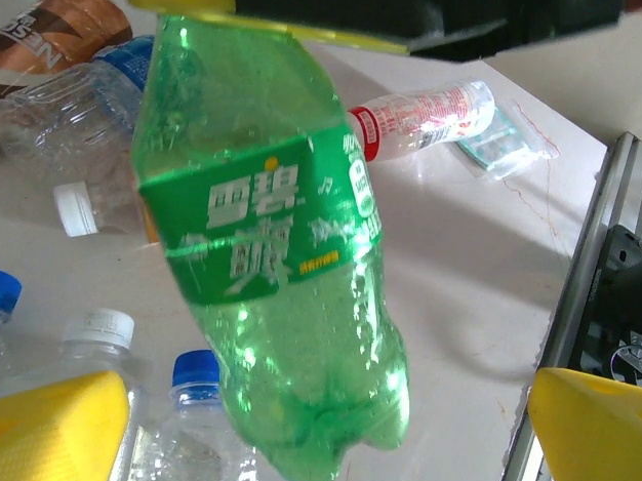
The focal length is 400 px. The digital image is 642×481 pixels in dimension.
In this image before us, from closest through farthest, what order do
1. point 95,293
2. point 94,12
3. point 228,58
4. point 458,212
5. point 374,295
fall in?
point 228,58
point 374,295
point 95,293
point 94,12
point 458,212

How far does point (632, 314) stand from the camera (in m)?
0.330

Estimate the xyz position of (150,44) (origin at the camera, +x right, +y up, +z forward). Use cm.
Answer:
(-11.5, 13.1, 26.8)

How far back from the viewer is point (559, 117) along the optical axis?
510 mm

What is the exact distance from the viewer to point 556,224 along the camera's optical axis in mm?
396

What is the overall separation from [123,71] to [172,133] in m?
0.208

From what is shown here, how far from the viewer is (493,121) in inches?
17.62

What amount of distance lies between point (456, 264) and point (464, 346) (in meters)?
0.070

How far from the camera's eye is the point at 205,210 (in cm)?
8.5

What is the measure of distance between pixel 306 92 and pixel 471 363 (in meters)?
0.257

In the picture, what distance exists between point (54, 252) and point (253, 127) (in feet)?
0.724

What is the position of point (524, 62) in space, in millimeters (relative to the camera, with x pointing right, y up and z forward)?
(286, 251, 563)

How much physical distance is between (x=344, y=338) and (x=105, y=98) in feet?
0.736

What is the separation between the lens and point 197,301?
94 mm

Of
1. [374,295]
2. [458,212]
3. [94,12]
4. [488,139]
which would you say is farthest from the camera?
[488,139]

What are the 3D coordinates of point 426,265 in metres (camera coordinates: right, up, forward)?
(0.084, -0.020, 0.322)

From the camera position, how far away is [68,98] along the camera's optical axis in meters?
0.230

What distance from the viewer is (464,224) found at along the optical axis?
1.174 ft

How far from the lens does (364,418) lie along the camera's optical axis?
0.110 m

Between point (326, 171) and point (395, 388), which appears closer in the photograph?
point (326, 171)

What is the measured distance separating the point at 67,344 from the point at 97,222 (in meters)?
0.073

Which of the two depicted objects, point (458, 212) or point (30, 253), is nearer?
point (30, 253)

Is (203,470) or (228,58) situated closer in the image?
(228,58)
